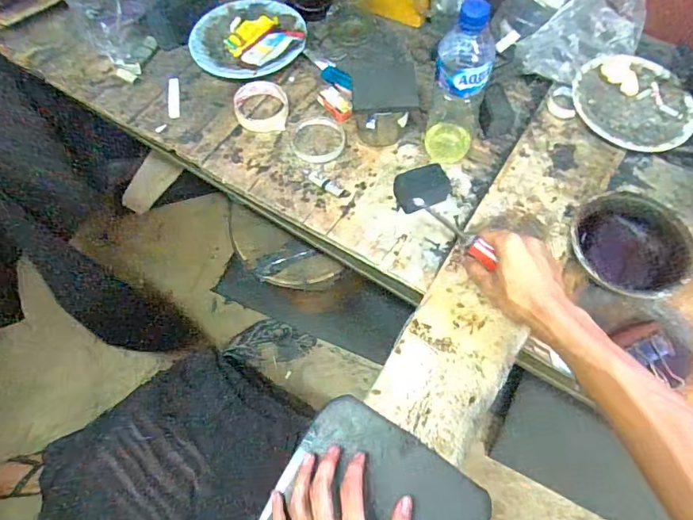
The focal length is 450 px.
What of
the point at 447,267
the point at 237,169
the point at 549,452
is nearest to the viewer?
the point at 447,267

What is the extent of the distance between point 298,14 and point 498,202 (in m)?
0.479

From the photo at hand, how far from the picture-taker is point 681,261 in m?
0.538

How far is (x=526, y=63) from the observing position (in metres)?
0.658

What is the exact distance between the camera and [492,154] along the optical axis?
664mm

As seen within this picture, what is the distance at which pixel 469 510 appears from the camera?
1.484 ft

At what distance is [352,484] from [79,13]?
0.787 meters

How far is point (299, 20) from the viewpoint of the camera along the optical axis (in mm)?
771

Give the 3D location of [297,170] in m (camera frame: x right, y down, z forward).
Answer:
(-0.073, -0.134, 0.671)

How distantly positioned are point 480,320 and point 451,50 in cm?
32.1

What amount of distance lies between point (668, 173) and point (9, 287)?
1.665 m

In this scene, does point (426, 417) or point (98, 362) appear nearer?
point (426, 417)

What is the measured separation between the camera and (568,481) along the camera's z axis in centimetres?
123.3

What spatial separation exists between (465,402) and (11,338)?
1.405 metres

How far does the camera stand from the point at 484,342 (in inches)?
20.92

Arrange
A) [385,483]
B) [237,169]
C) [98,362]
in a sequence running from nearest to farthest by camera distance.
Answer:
[385,483]
[237,169]
[98,362]

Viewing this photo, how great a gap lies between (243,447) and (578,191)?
2.143 ft

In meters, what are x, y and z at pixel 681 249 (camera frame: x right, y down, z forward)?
(0.402, -0.013, 0.541)

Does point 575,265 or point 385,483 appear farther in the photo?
point 575,265

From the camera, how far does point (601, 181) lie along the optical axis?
622 mm

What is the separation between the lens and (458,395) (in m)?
0.505

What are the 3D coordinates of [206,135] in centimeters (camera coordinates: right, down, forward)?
(-21.9, -19.6, 70.5)
